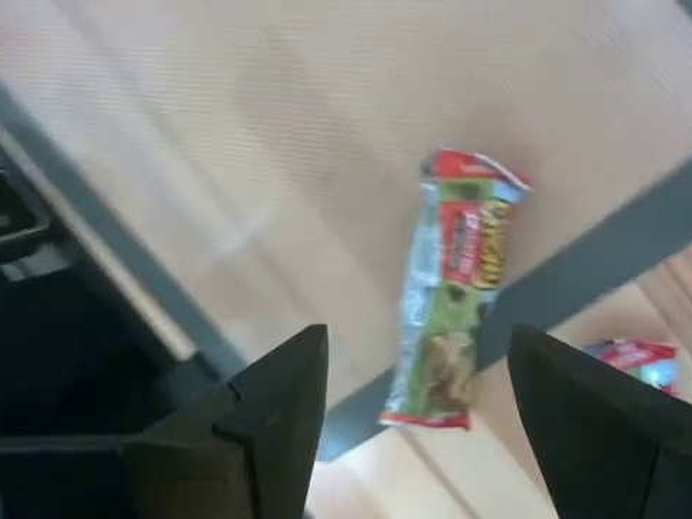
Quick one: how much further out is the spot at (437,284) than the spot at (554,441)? 10.6 centimeters.
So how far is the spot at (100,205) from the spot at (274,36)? 15.0 centimeters.
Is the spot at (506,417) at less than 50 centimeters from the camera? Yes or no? Yes.
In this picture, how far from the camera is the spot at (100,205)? 27.8 centimeters.
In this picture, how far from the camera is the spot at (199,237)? 25.7 centimeters.
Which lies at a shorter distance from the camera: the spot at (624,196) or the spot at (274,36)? The spot at (624,196).
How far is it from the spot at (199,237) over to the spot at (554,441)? 21.5 centimeters.
